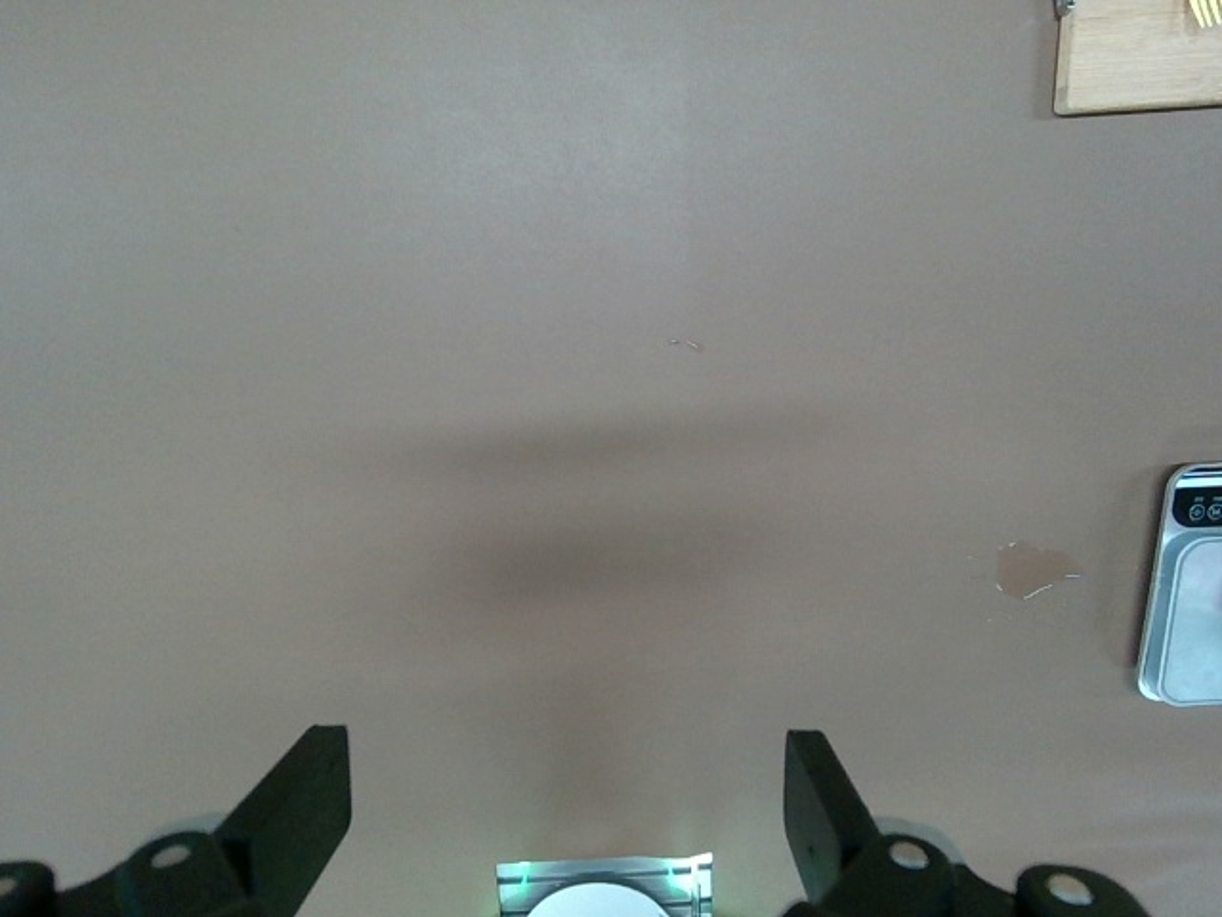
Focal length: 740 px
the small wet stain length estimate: 3 inches
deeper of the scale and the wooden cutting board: The scale
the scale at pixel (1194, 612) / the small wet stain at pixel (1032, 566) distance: 5 inches
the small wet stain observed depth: 23 inches
